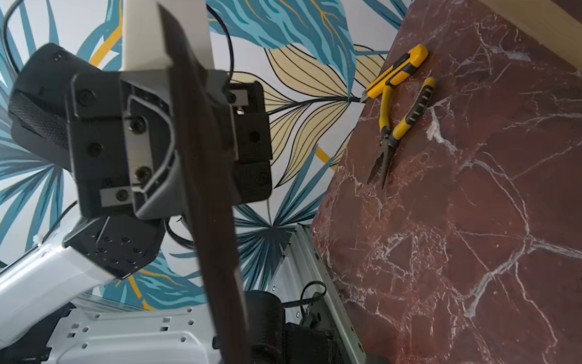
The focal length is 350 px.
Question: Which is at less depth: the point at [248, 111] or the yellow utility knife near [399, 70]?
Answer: point at [248, 111]

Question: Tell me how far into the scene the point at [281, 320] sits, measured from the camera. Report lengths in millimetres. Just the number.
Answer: 417

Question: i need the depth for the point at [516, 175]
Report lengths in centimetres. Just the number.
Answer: 29.5

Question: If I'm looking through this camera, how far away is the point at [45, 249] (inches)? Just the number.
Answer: 12.3

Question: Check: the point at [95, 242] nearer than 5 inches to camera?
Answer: No.

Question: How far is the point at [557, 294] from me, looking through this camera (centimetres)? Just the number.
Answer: 23.7

